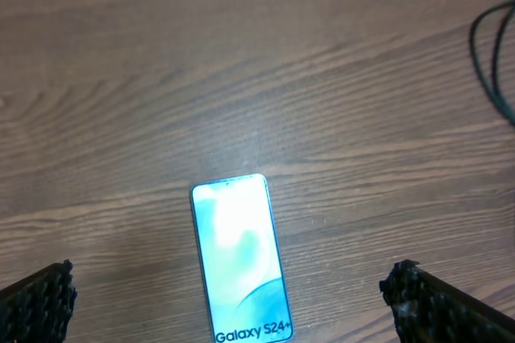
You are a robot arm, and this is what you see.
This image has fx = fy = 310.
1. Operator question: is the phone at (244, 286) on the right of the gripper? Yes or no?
Yes
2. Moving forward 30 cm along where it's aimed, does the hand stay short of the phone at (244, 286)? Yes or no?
No
